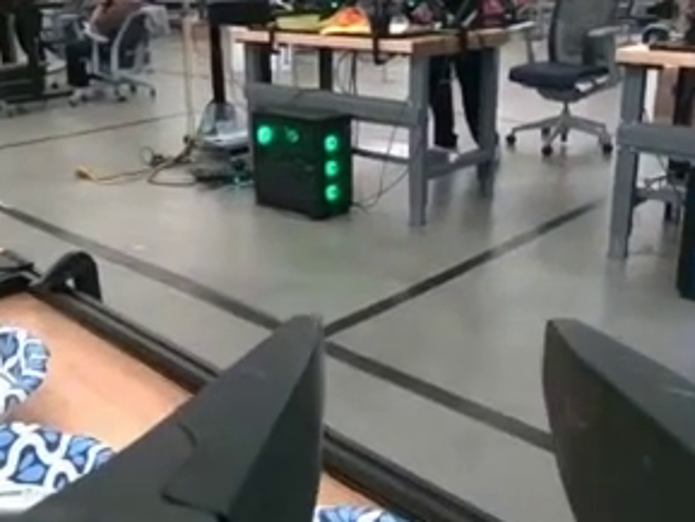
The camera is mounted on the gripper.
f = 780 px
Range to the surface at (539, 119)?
5.57 metres.
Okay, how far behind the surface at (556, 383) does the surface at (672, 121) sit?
3.27 metres.
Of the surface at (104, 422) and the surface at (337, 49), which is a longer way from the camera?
The surface at (337, 49).
